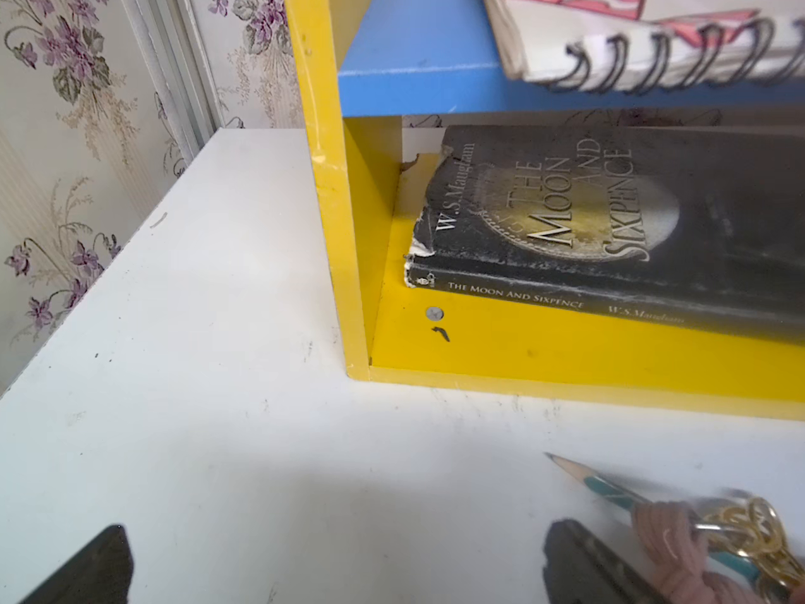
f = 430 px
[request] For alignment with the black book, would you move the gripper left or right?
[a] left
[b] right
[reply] b
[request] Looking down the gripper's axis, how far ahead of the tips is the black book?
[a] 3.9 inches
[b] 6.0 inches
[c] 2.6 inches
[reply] b
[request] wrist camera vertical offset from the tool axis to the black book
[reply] Up by 0.7 inches.
